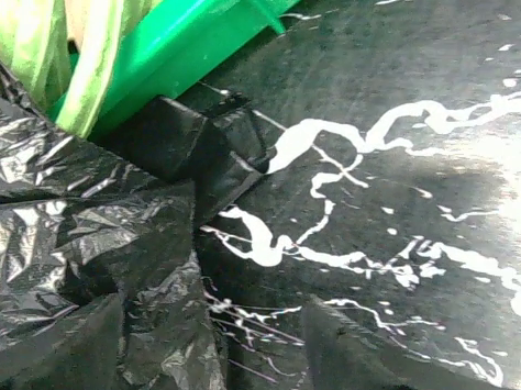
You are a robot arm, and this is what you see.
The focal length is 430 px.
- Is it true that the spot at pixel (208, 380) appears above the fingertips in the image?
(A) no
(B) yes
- (A) no
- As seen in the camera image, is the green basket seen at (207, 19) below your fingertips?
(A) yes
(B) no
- (B) no
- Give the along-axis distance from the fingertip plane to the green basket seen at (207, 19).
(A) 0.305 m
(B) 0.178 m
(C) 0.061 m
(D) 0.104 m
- (C) 0.061 m
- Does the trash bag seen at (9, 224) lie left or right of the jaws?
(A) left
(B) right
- (A) left
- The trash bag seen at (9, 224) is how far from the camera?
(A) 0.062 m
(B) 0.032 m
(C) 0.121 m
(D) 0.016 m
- (C) 0.121 m
